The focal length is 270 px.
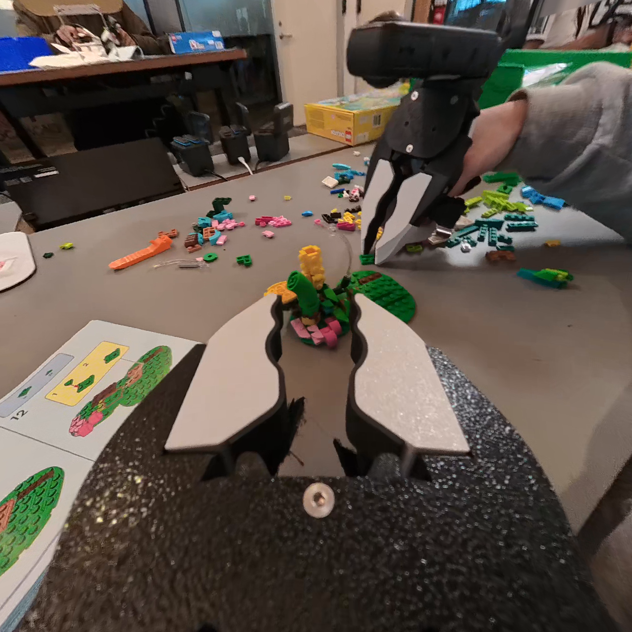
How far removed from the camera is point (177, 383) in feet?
0.256

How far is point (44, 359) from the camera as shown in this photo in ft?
0.724

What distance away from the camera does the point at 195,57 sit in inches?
49.12

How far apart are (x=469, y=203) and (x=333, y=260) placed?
0.212 m

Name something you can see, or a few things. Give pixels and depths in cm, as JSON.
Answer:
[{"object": "flower model", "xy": [318, 301], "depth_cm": 20.5}]

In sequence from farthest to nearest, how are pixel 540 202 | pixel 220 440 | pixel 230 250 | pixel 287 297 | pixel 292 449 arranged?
pixel 540 202 > pixel 230 250 > pixel 287 297 > pixel 292 449 > pixel 220 440

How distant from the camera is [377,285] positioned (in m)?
0.249

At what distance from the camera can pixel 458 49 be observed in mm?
178

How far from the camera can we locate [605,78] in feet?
0.684

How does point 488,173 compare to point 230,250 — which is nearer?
point 230,250

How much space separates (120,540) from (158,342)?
206 millimetres

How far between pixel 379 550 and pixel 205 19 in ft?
14.094

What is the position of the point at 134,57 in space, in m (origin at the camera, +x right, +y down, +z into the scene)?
(-0.926, -1.315, 1.350)

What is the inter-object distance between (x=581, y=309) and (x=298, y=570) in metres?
0.296

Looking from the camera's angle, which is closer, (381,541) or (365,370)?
(381,541)

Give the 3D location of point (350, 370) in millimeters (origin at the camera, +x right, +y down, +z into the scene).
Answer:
(26, 41, 198)

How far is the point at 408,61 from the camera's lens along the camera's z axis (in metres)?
0.167

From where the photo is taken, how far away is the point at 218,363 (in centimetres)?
8.5
